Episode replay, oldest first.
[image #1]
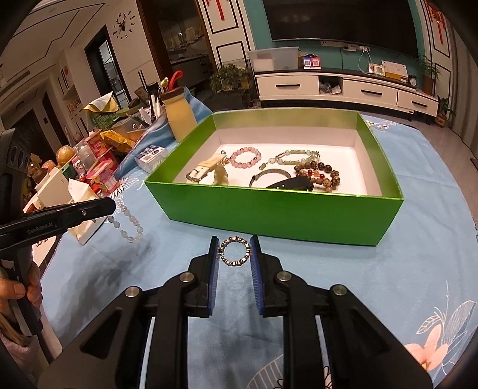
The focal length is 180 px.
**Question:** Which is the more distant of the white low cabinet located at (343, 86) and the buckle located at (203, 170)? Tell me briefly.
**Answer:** the white low cabinet

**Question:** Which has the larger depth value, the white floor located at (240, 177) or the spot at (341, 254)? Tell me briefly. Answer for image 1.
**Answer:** Probably the white floor located at (240, 177).

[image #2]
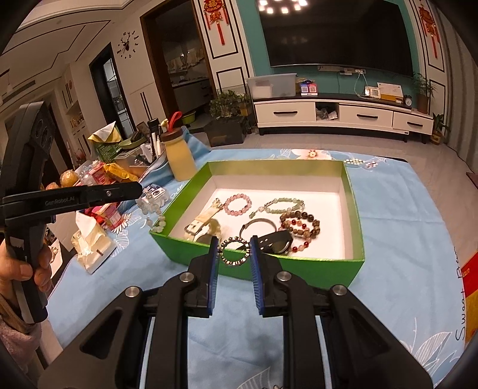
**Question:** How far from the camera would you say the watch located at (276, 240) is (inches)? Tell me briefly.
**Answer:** About 9.4 inches.

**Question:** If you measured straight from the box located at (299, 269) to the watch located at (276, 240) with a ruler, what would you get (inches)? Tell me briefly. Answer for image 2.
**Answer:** I'd say 2.6 inches.

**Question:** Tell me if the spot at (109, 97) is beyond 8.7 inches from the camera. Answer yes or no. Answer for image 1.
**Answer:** Yes

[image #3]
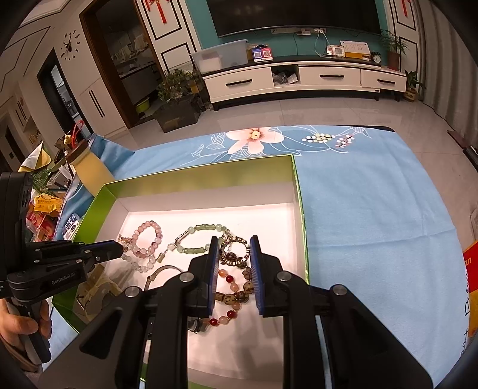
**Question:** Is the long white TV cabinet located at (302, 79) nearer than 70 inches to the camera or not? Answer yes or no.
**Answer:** Yes

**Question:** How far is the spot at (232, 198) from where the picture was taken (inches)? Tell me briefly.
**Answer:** Maybe 8.6 inches.

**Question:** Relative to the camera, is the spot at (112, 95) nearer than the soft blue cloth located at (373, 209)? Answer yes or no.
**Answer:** No

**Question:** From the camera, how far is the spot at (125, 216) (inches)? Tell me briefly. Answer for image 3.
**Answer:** Somewhere near 10.7 inches.

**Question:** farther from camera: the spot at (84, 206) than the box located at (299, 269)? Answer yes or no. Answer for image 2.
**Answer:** No

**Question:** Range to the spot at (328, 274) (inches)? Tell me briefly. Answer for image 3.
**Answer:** I'd estimate 6.0 inches.

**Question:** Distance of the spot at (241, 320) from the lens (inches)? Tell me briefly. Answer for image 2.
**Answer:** About 7.3 inches.

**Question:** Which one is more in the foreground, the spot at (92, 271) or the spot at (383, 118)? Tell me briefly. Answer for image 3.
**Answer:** It's the spot at (92, 271).

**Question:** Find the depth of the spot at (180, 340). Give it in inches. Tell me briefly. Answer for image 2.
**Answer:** It's 1.6 inches away.

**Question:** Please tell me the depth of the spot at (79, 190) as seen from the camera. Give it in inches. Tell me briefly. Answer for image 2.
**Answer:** It's about 4.0 inches away.

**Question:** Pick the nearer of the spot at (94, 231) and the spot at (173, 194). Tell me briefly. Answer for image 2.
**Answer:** The spot at (94, 231), it seems.

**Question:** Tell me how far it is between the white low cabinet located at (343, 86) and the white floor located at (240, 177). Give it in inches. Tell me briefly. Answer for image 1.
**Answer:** I'd say 66.1 inches.

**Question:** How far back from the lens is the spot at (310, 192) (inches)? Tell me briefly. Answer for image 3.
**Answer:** It's about 8.8 inches away.

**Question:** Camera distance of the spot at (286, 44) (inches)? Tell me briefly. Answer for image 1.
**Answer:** Roughly 54.0 inches.

